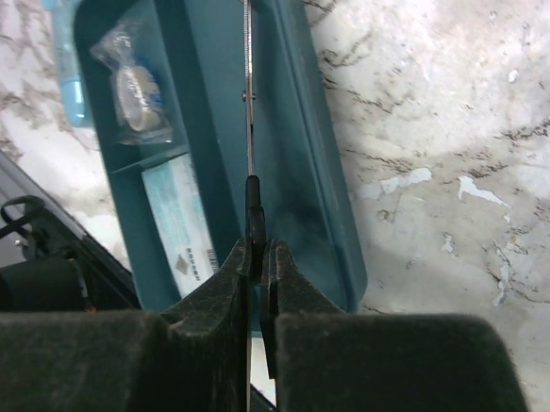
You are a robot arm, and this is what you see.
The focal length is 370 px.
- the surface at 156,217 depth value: 10.0 inches
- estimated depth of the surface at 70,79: 10.4 inches
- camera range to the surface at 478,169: 5.8 inches
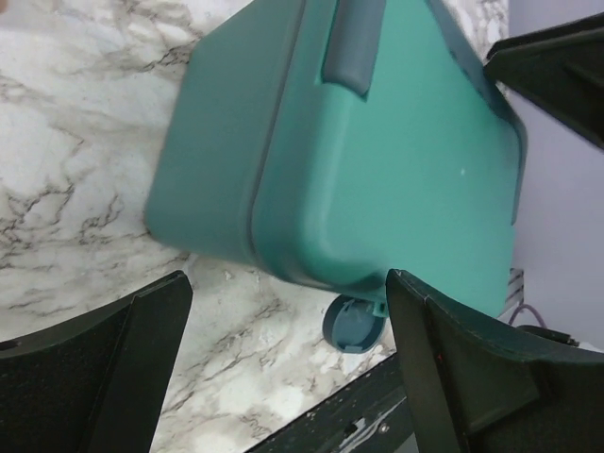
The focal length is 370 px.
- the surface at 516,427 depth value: 2.5 inches
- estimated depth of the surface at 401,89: 6.1 inches
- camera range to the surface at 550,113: 8.0 inches
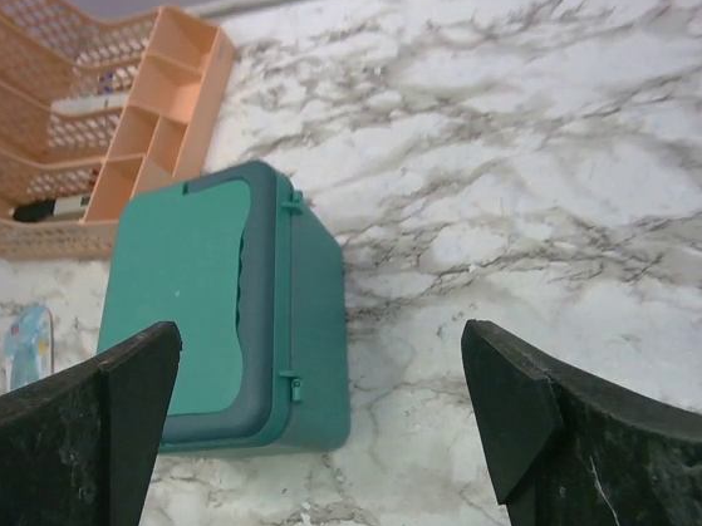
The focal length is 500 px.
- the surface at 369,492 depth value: 15.9 inches
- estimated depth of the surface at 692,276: 15.1 inches
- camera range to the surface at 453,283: 17.7 inches
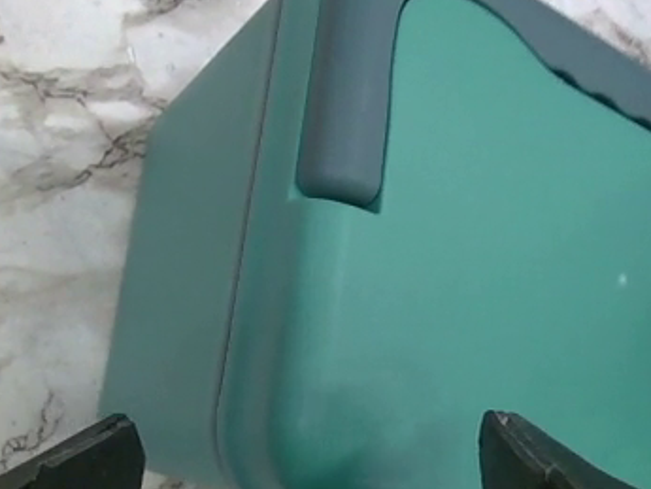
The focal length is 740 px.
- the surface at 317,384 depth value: 6.2 inches
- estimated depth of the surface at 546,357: 7.5 inches
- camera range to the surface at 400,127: 7.0 inches
